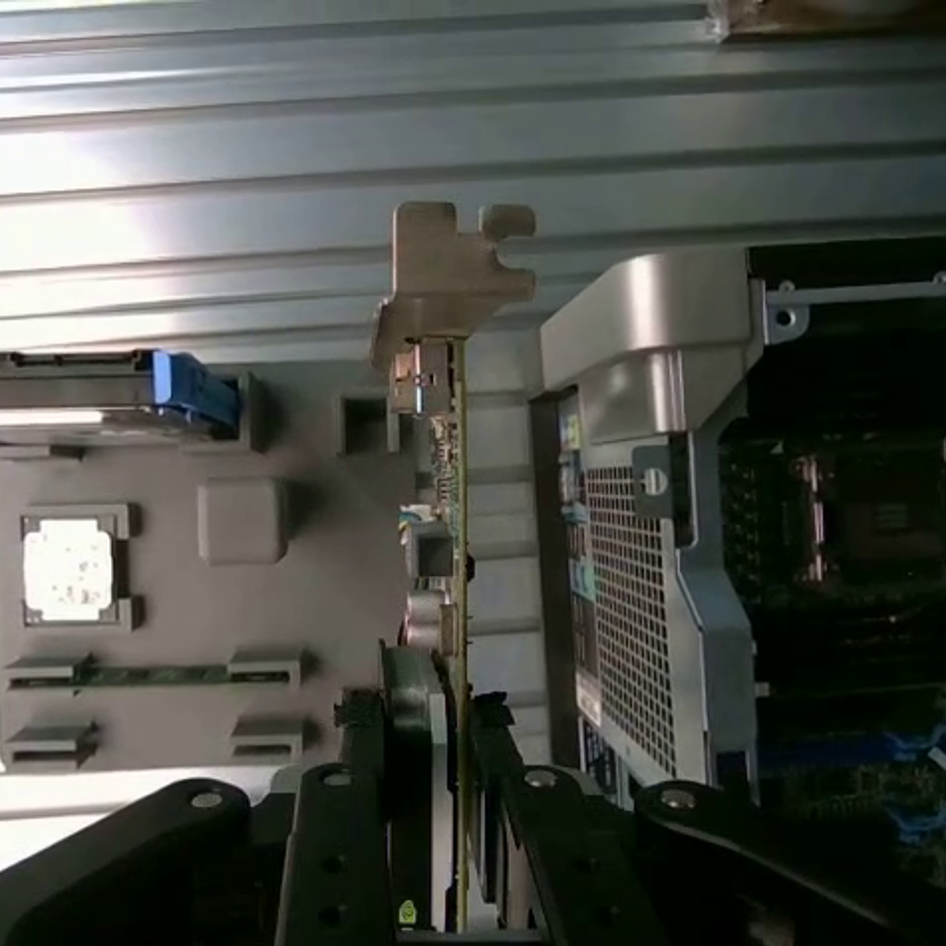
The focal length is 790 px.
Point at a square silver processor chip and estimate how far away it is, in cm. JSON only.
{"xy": [70, 577], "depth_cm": 38.9}
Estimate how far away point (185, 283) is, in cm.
41.3
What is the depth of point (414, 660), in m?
0.156
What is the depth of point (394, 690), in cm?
14.7
